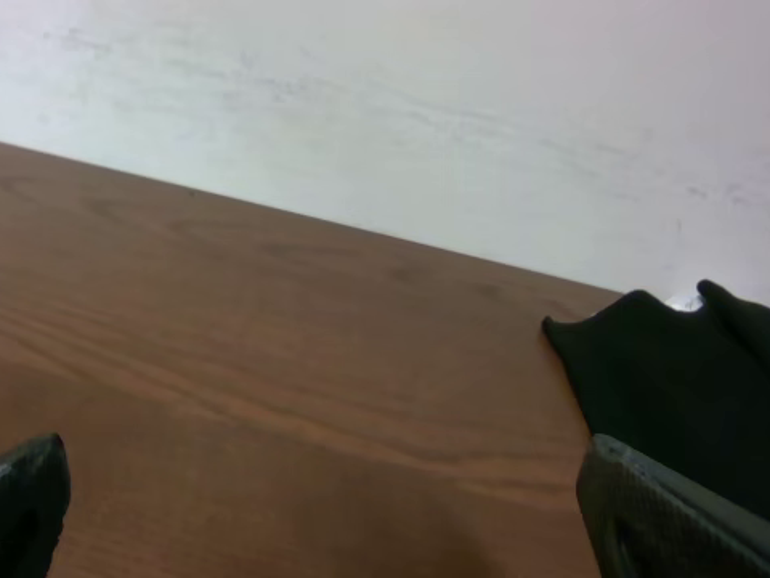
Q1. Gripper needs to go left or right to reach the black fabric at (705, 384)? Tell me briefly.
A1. My answer: right.

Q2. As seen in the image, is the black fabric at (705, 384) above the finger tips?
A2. Yes.

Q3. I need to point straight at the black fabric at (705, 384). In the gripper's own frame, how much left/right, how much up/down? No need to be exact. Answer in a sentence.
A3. You'd move 285 millimetres to the right and 155 millimetres down.

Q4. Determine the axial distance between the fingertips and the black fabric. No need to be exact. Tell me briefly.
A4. Roughly 251 millimetres ahead of the tips.

